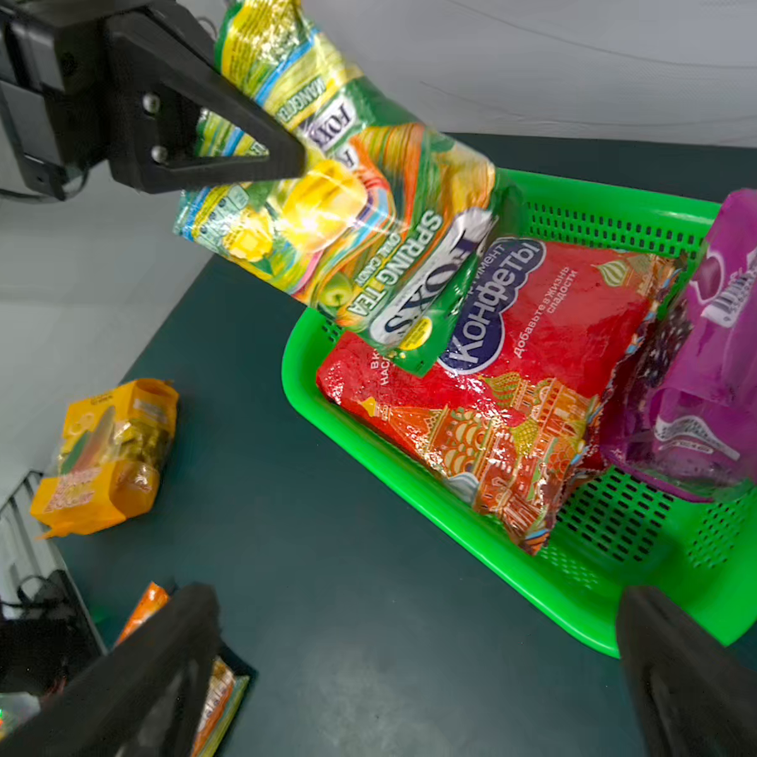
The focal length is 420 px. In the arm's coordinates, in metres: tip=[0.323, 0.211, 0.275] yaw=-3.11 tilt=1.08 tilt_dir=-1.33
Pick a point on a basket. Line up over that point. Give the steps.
Basket: at (630, 537)
Going straight down, the gripper lands at: (547, 652)
Gap right in the picture ≈ 0.071 m
Gap up in the picture ≈ 0.067 m
Picture right, in the arm's axes = (cos(yaw), sin(yaw)) = (cos(-3.11), sin(-3.11)) = (-1.000, -0.032)
Picture up, in the arm's axes = (-sin(yaw), cos(yaw)) = (0.032, -1.000)
Move = gap right * picture right + gap up * picture up = 0.071 * (-1.000, -0.032) + 0.067 * (0.032, -1.000) = (-0.069, -0.069) m
Target = tip + move = (0.323, 0.211) + (-0.069, -0.069) = (0.254, 0.142) m
Distance to move = sqrt((-0.069)^2 + (-0.069)^2) = 0.098 m
Lined up before the move (within 0.02 m)? 0.098 >= 0.02, so no
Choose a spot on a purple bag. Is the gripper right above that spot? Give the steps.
Purple bag: at (752, 345)
Going straight down, the gripper lands at: (547, 652)
Gap right in the picture ≈ 0.126 m
Gap up in the picture ≈ 0.105 m
Picture right, in the arm's axes = (cos(yaw), sin(yaw)) = (cos(-3.11), sin(-3.11)) = (-1.000, -0.032)
Picture up, in the arm's axes = (-sin(yaw), cos(yaw)) = (0.032, -1.000)
Move = gap right * picture right + gap up * picture up = 0.126 * (-1.000, -0.032) + 0.105 * (0.032, -1.000) = (-0.123, -0.109) m
Target = tip + move = (0.323, 0.211) + (-0.123, -0.109) = (0.200, 0.102) m
Distance to move = sqrt((-0.123)^2 + (-0.109)^2) = 0.164 m
Lined up (within 0.02 m)? 0.164 >= 0.02, so no
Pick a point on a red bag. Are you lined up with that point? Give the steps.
Red bag: at (495, 416)
Going straight down, the gripper lands at: (547, 652)
Gap right in the picture ≈ -0.003 m
Gap up in the picture ≈ 0.133 m
Picture right, in the arm's axes = (cos(yaw), sin(yaw)) = (cos(-3.11), sin(-3.11)) = (-1.000, -0.032)
Picture up, in the arm's axes = (-sin(yaw), cos(yaw)) = (0.032, -1.000)
Move = gap right * picture right + gap up * picture up = -0.003 * (-1.000, -0.032) + 0.133 * (0.032, -1.000) = (0.007, -0.133) m
Target = tip + move = (0.323, 0.211) + (0.007, -0.133) = (0.330, 0.078) m
Distance to move = sqrt(0.007^2 + (-0.133)^2) = 0.133 m
Lined up (within 0.02 m)? 0.133 >= 0.02, so no
